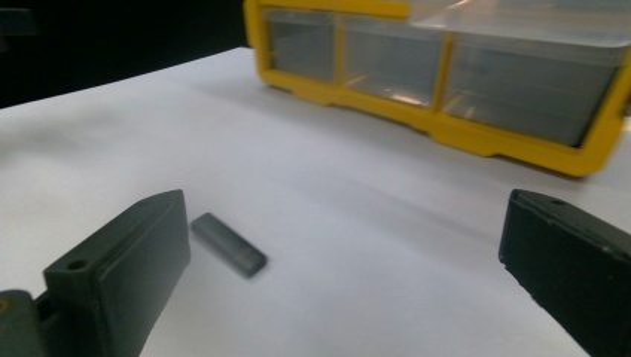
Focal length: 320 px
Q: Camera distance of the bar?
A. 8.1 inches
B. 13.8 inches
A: A
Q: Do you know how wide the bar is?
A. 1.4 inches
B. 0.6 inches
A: B
